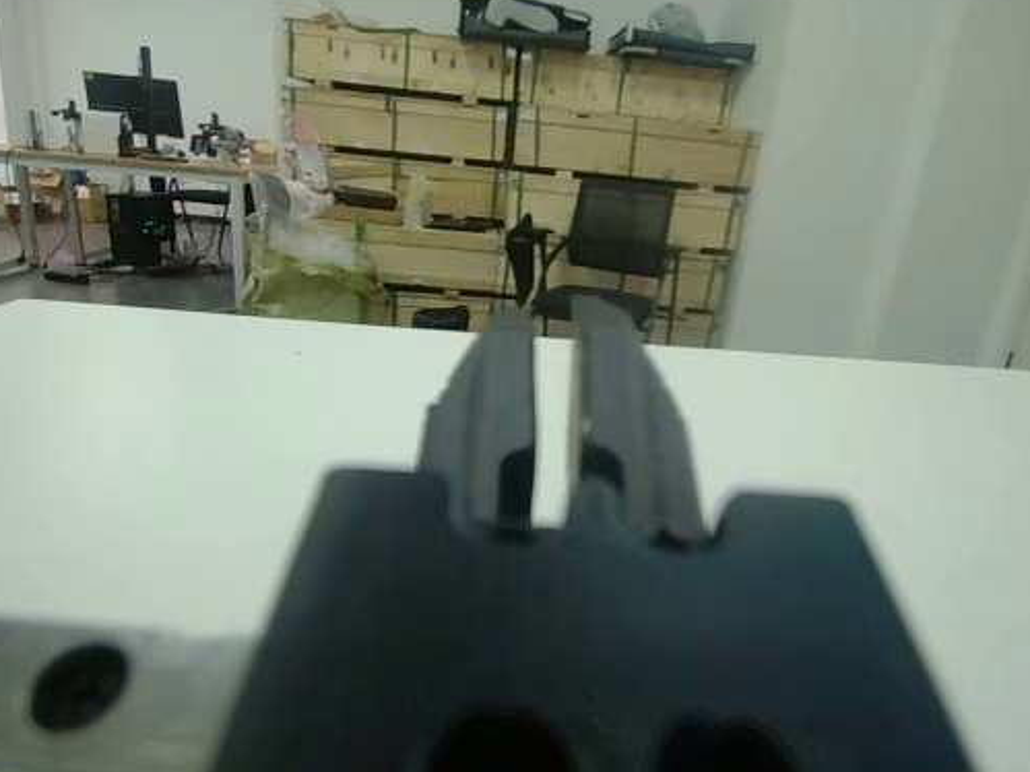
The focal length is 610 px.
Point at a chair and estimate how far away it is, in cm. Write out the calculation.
Pixel: (612, 242)
Opposite edges: (544, 253), (666, 264)
Apparent size = √((666 − 544)² + (264 − 253)²) = 122 px
Actual size ≈ 50.8 cm
Distance = focal length × actual size / apparent size = 610 × 50.8 / 122 = 254.0 cm
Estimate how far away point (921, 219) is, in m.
2.492
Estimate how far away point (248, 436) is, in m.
0.379
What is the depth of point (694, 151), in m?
2.649
